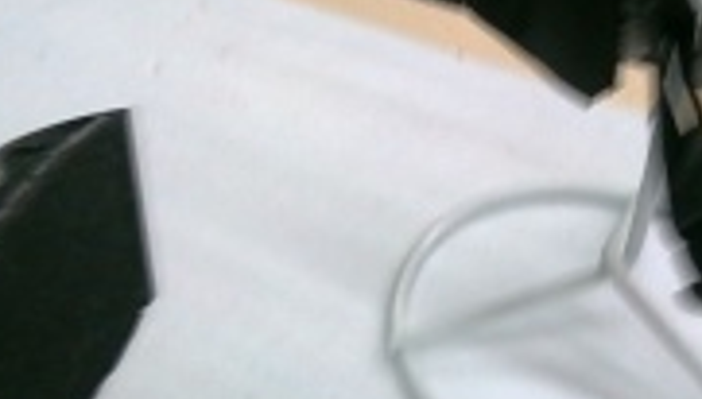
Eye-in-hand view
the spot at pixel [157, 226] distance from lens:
13.2 in
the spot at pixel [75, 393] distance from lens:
3.1 in
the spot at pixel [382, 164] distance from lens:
14.1 in
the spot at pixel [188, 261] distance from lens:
12.6 in
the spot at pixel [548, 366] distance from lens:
10.9 in
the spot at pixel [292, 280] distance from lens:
12.3 in
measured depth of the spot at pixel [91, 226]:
3.3 in
